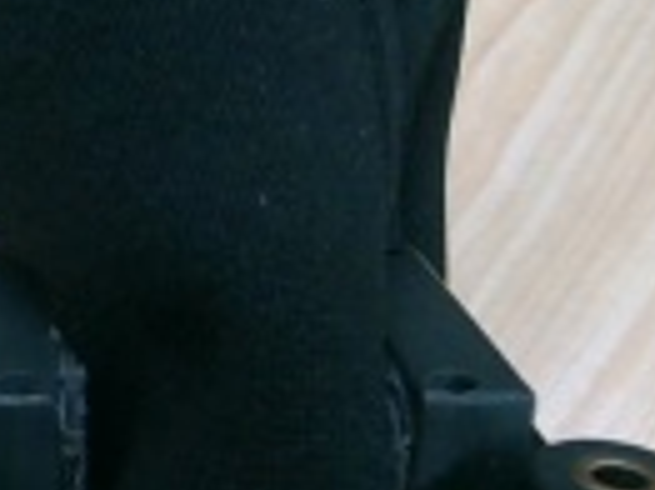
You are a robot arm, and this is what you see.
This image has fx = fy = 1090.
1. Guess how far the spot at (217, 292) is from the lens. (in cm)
Around 8.6 centimeters.
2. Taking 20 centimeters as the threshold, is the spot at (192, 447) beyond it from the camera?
No.
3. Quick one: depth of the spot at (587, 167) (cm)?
The camera is 33.1 centimeters from the spot at (587, 167).
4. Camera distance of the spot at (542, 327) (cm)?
About 30.0 centimeters.
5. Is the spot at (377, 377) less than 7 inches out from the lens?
Yes.
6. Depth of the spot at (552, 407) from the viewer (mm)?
290 millimeters from the camera.
